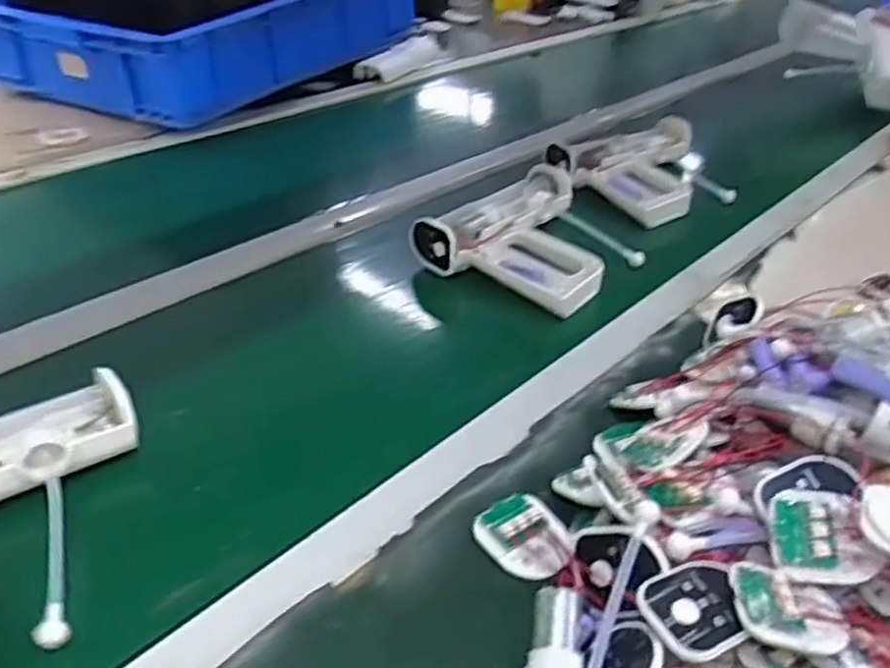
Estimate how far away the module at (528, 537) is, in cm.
46.6
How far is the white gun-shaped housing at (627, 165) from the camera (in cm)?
91.7
